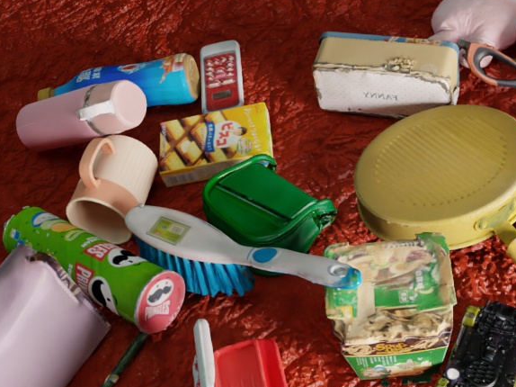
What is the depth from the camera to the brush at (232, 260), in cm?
83.9
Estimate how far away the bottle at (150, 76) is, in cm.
110.6
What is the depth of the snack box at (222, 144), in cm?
103.0
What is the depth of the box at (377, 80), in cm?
98.9
